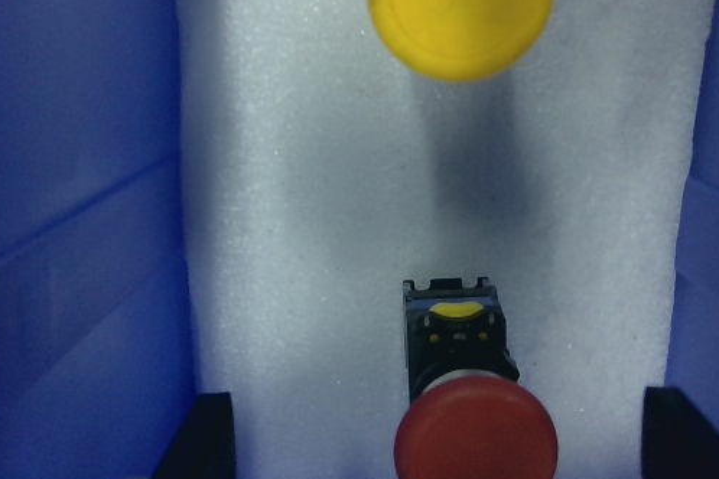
(1) how much do we translate the arm in the plane normal to the approach direction to target the blue bin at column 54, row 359
I need it in centimeters. Use a full sentence.
Solution: Relative to where the gripper currently aims, the blue bin lies 8.5 cm left and 1.6 cm up.
(2) Sideways move to line up with the red button, please. I need it in centimeters. Use a full sentence.
Solution: The off-center distance of the red button from the gripper centerline is 1.0 cm right.
(3) Is the red button higher or lower than the gripper's aim point in the wrist camera, and by what distance? I need it in centimeters. Use a full sentence.
Solution: In the tool frame, the up-or-down offset from the tool line to the red button is 0.3 cm down.
(4) Quick one: depth of the blue bin? I need it in centimeters. Use a full sentence.
Solution: The z-distance from the camera to the blue bin is 14.9 cm.
